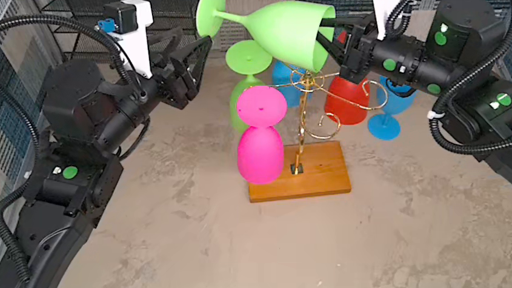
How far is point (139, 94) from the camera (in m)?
0.562
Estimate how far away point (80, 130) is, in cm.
47.6
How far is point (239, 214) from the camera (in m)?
0.943
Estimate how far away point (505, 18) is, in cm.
118.9
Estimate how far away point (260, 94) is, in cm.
70.3
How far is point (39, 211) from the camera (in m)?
0.472
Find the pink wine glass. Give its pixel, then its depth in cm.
(262, 107), 68.5 cm
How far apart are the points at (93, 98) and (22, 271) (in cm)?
17.6
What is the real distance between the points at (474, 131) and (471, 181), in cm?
56.5
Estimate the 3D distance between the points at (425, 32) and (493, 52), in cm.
79.7
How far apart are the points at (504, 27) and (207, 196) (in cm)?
67.6
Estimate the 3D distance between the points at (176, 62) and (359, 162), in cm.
58.8
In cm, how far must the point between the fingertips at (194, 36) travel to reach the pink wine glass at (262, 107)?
14.5
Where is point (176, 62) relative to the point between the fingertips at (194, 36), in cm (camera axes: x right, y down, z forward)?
-0.9, 4.3, -8.0
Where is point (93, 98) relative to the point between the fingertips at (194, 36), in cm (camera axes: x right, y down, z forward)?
-7.9, 8.7, -16.7
